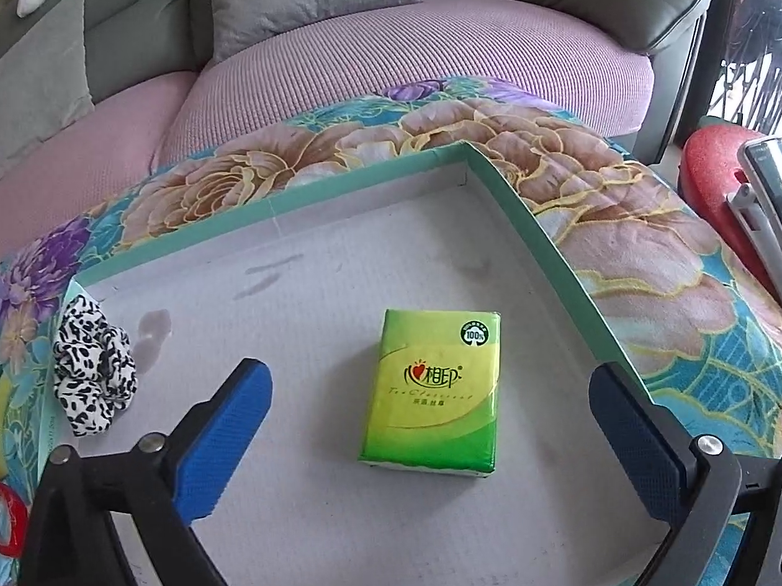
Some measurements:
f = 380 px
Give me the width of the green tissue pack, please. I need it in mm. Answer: Close to 45 mm.
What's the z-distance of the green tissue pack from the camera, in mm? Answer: Approximately 125 mm.
